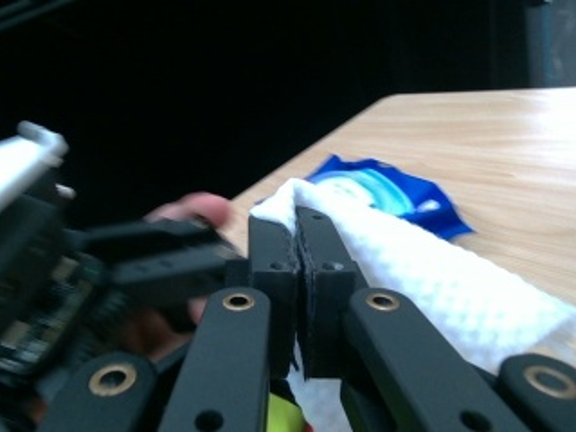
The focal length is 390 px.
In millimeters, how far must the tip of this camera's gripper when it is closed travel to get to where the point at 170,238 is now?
67

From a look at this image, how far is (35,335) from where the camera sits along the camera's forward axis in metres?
0.124

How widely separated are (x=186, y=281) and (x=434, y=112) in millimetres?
501

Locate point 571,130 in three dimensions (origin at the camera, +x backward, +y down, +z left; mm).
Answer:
(-405, -84, -276)

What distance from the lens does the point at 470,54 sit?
1.316 metres

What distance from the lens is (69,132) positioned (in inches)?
37.97

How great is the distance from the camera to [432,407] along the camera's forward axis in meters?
0.049

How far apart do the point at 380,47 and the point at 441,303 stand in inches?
56.94

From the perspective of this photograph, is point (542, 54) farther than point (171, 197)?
Yes

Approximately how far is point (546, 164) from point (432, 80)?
114.1cm

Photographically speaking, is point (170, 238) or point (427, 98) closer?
point (170, 238)

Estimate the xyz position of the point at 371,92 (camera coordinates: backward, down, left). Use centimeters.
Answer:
(-143.0, -44.2, -29.7)

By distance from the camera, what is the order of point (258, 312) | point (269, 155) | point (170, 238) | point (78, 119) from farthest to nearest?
point (269, 155) > point (78, 119) > point (170, 238) > point (258, 312)

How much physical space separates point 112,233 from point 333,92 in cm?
128.8

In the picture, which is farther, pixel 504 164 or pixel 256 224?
pixel 504 164

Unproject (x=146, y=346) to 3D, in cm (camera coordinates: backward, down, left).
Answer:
(-18.3, 6.3, 6.8)

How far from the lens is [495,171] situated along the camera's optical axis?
1.289 ft

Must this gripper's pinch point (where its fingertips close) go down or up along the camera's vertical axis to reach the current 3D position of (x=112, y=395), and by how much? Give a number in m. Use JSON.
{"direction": "down", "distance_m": 0.018}

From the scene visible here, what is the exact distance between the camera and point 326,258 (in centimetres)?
8.2

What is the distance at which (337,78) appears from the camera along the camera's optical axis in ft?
4.410

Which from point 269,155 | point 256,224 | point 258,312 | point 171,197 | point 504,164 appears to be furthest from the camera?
point 269,155

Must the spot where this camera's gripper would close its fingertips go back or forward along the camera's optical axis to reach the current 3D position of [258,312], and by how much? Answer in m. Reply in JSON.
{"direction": "back", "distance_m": 0.046}

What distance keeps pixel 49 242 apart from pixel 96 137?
3.275ft

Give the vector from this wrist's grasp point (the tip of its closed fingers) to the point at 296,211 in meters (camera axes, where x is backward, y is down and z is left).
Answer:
(-0.002, -0.008, -0.003)

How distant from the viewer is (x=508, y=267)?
292 millimetres

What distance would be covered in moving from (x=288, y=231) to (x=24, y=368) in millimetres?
98

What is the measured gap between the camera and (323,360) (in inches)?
3.18
